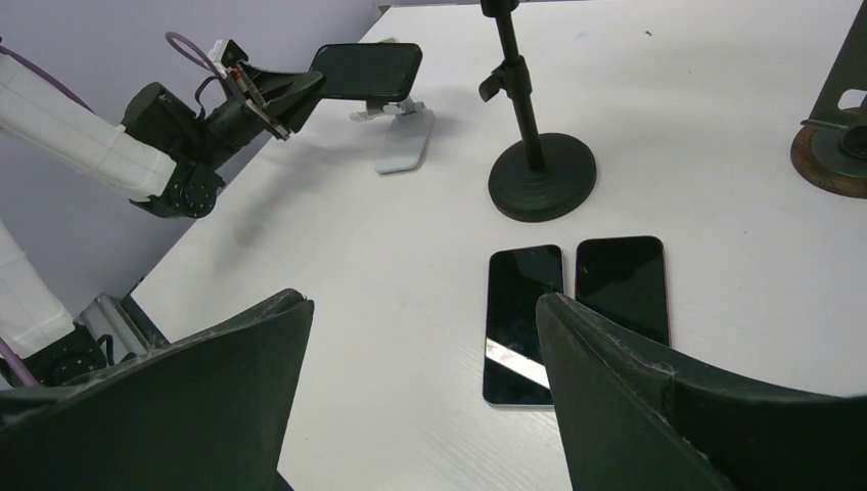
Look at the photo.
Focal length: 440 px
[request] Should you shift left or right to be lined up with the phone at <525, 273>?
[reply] Right
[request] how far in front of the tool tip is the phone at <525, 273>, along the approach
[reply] About 6.2 inches
